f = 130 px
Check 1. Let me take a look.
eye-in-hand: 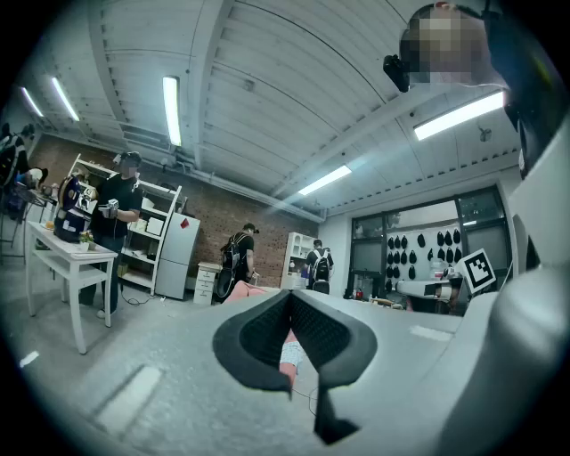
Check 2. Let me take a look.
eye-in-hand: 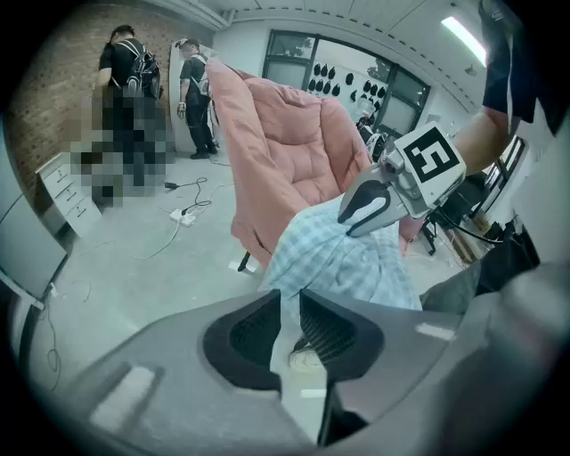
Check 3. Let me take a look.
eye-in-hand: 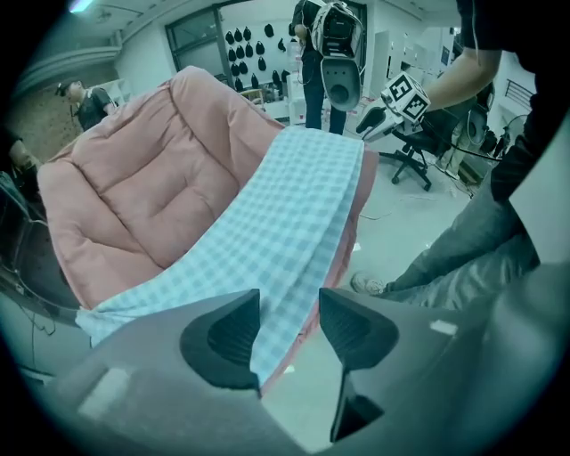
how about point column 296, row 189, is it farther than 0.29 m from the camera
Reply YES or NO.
NO.
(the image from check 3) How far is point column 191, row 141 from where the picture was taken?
Roughly 0.3 m.
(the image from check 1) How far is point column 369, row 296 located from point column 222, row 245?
Roughly 3.5 m.
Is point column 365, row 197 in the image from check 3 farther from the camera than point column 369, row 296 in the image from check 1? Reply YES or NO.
NO.
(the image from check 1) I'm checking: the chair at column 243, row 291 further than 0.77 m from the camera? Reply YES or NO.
YES.
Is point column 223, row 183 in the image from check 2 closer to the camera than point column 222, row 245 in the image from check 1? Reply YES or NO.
YES.
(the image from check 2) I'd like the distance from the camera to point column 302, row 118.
Roughly 0.4 m.
